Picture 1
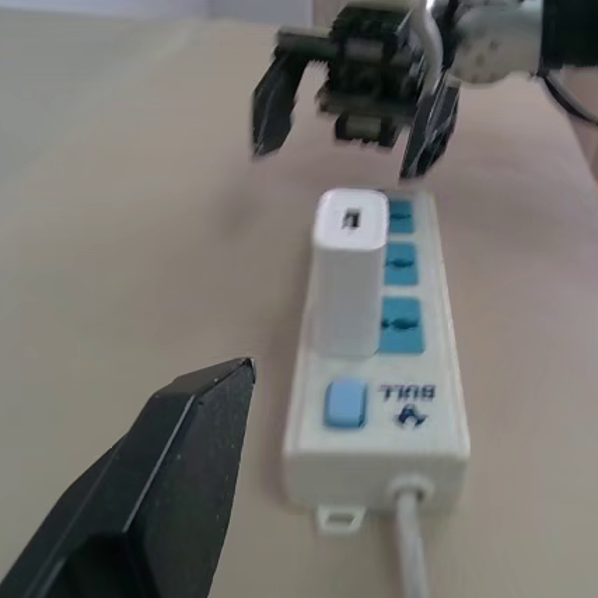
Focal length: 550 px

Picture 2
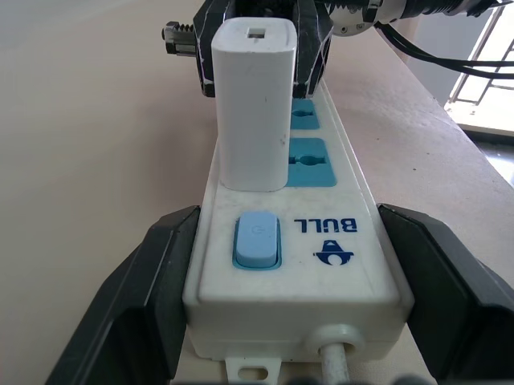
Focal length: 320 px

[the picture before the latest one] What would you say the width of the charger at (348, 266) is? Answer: Approx. 23 mm.
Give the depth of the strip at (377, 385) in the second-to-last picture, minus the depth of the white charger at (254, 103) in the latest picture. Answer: 102 mm.
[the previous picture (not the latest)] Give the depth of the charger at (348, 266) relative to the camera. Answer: Approx. 173 mm.
